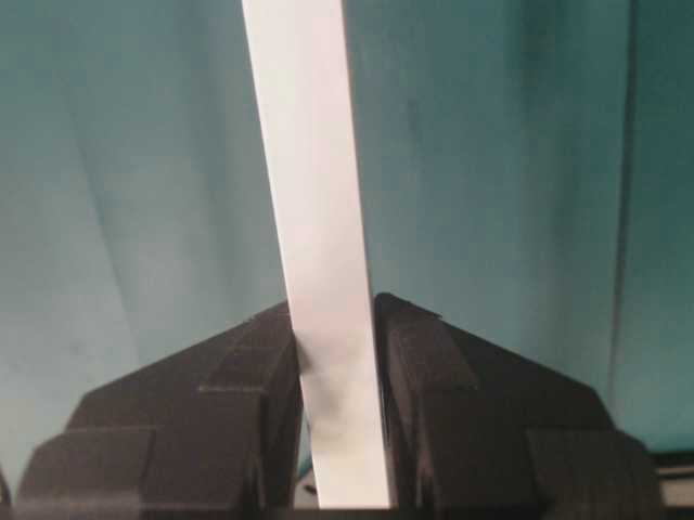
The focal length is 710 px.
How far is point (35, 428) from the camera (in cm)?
53.6
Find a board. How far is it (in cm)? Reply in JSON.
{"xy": [309, 163], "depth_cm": 11.7}
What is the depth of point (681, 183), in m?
0.44
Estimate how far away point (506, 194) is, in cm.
45.1
